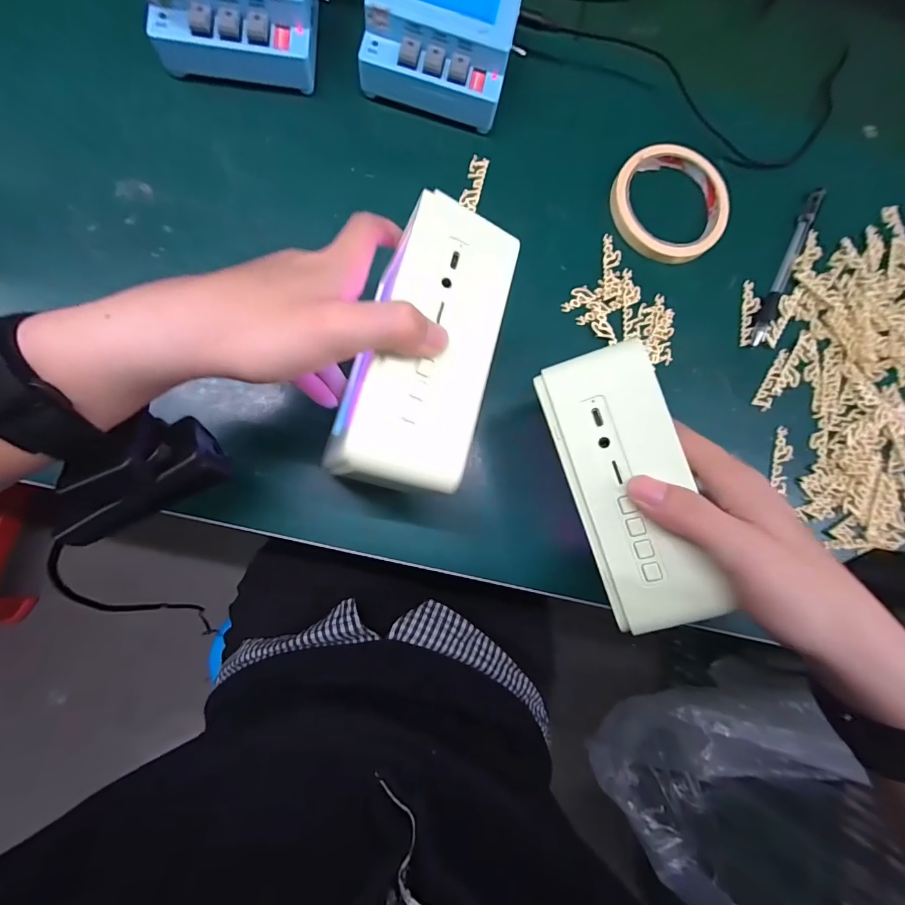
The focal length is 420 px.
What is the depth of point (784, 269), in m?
0.34
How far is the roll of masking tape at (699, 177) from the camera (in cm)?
32.9
